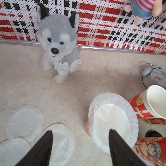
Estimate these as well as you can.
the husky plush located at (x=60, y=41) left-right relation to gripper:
Left.
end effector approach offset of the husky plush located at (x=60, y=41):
22.3 centimetres.
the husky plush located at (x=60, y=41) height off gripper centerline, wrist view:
Up: 6.4 centimetres.
